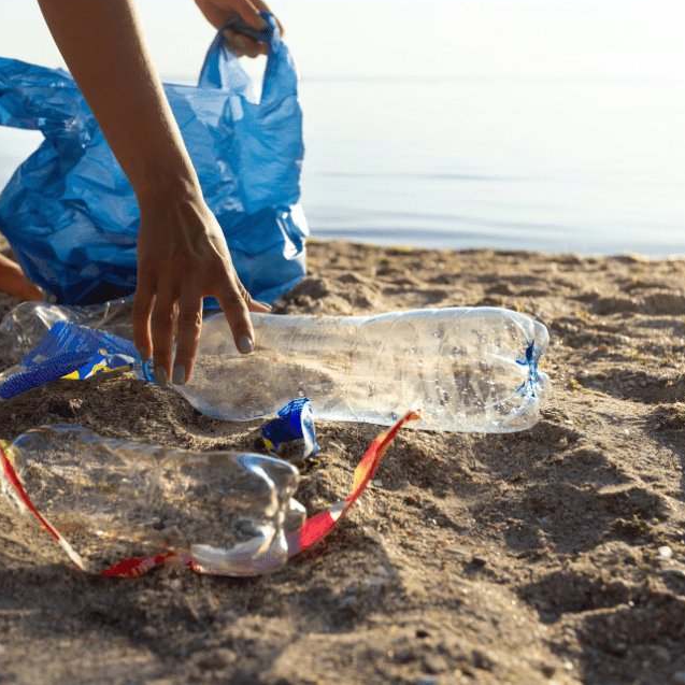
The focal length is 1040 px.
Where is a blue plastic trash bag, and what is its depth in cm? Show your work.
Position in the image: (99, 200)
Edge pixels: (15, 174), (299, 174)
Size in pixels = 299 - 15 = 284 px
Actual size: about 24.3 cm
Depth = focal length * actual size / size in pixels = 1040 * 24.3 / 284 = 89.0 cm
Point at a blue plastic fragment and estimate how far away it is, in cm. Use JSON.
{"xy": [44, 369], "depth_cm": 70.1}
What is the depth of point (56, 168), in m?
0.885
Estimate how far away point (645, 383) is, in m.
0.787
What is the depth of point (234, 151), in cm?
92.9
